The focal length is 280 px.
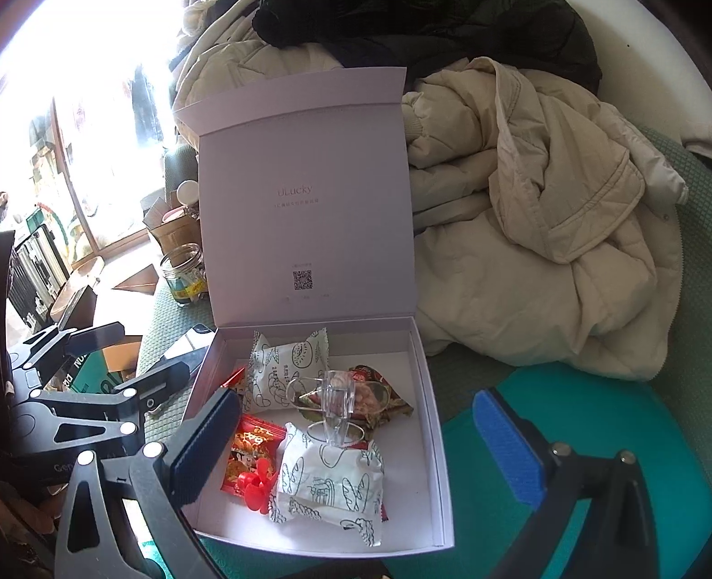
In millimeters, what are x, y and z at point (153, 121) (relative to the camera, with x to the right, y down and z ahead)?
(-1378, -1187, 1282)

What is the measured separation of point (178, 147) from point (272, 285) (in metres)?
1.06

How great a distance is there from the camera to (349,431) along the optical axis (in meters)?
0.20

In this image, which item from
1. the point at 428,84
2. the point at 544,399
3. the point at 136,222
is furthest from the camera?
the point at 136,222

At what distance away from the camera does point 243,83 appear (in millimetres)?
252

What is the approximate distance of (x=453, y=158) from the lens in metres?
0.28

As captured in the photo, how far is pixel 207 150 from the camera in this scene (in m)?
0.25

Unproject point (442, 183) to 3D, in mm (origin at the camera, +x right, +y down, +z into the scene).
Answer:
(93, -116, 278)

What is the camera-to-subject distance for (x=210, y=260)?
0.28 m

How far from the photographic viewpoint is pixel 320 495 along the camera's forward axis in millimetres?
158

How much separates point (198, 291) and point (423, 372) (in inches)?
14.15

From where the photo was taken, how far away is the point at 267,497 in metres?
0.17

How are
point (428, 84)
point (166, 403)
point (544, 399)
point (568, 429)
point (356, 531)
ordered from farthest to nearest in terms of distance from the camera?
1. point (428, 84)
2. point (166, 403)
3. point (544, 399)
4. point (568, 429)
5. point (356, 531)

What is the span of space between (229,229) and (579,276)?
0.38 m

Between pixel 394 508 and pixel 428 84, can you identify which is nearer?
pixel 394 508

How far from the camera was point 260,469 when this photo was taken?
0.19 metres

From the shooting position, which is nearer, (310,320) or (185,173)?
(310,320)

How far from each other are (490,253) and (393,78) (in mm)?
201

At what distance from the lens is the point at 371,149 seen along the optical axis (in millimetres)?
252

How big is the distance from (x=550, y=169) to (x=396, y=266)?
215 mm

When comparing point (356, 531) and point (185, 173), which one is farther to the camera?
point (185, 173)

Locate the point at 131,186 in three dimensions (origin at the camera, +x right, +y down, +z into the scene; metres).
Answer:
(-1.833, -0.884, 1.630)

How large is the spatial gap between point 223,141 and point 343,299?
8.67 inches
